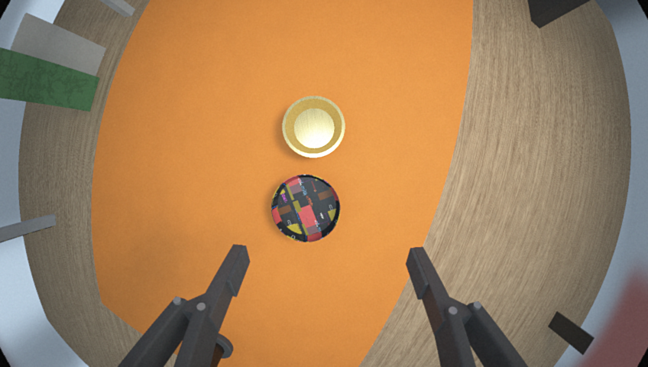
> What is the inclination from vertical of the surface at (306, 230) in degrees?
88°
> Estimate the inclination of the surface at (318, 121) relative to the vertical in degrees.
90°
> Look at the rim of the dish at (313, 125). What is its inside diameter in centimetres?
9.6 cm
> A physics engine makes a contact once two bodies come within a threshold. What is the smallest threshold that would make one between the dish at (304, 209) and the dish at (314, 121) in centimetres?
2.9 cm
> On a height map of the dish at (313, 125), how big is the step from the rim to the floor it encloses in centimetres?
2.2 cm
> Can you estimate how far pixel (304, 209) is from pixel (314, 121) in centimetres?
15.9 cm
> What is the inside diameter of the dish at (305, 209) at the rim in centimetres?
11.8 cm
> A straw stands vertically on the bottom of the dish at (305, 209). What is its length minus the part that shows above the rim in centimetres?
2.3 cm
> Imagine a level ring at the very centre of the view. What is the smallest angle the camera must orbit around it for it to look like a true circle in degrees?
5°
